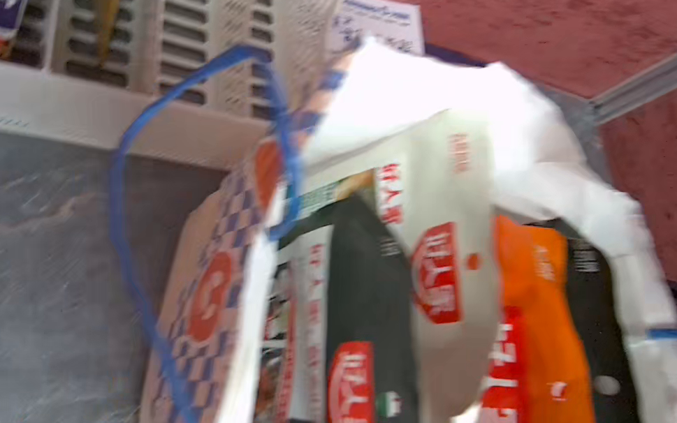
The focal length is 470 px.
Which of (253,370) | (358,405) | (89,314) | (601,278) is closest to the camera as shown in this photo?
(253,370)

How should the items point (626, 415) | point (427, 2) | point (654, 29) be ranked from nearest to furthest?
1. point (626, 415)
2. point (427, 2)
3. point (654, 29)

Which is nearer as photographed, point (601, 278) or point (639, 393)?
point (639, 393)

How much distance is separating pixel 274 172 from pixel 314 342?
0.291ft

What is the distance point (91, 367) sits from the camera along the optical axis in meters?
0.339

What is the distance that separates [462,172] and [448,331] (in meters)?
0.080

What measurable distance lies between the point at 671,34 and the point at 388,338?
0.794m

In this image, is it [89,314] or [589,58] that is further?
[589,58]

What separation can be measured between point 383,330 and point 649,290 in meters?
0.161

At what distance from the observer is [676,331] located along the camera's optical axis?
11.10 inches

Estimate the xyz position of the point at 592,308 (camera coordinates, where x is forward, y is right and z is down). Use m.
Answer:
(0.294, 0.135, 0.051)

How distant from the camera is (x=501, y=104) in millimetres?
274

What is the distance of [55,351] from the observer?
0.327 metres

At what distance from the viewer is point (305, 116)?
7.83 inches

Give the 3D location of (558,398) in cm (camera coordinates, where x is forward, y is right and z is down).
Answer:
(26.4, 10.7, 8.9)

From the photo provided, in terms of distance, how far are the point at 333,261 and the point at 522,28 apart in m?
0.624

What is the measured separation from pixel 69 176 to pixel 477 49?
62.0cm

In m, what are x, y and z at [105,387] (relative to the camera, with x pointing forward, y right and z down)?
(0.342, -0.185, 0.132)

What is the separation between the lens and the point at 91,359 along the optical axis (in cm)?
34.1

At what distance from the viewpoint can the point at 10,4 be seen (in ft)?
0.940

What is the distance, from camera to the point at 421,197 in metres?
0.287

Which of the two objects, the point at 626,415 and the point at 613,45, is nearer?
the point at 626,415

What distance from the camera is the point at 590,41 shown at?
2.594 feet
